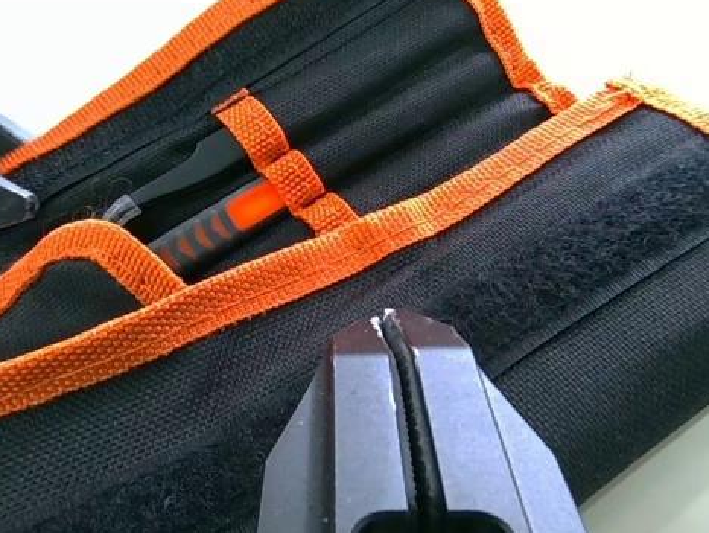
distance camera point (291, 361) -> Roughly 10.2 cm.
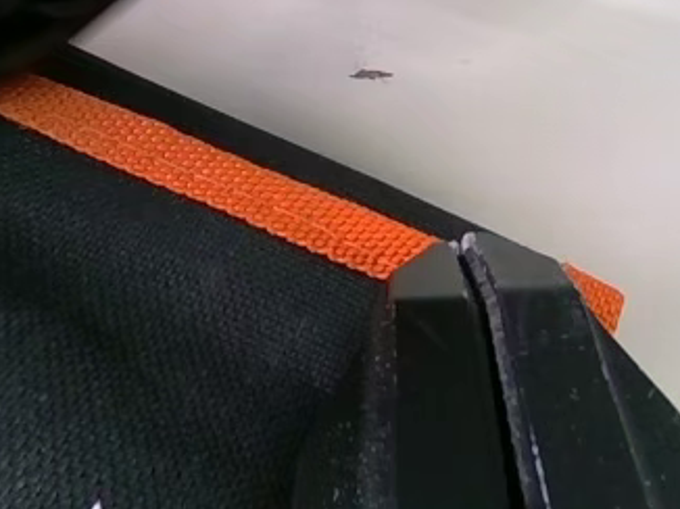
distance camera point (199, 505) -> Roughly 8.3 cm.
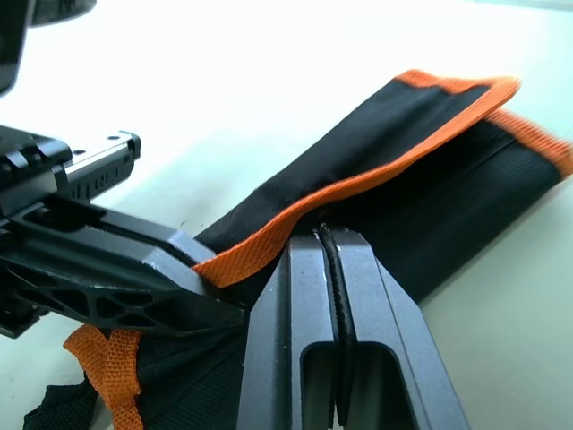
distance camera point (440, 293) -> Roughly 11.0 cm.
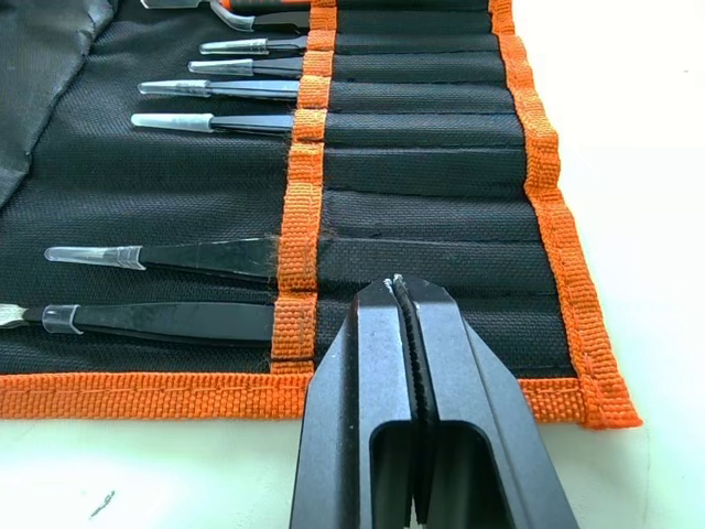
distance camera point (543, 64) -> Roughly 15.8 cm.
